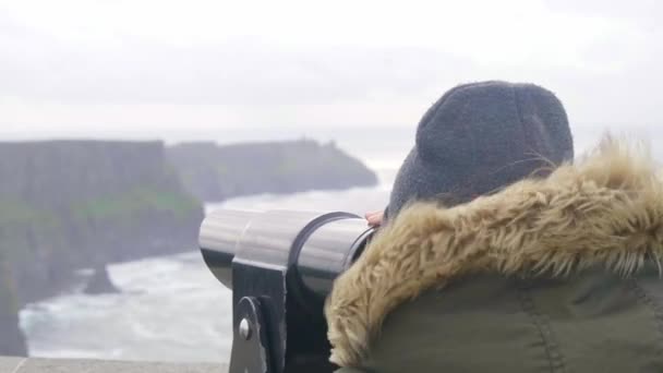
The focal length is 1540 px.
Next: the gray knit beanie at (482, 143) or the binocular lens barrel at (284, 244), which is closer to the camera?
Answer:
The gray knit beanie.
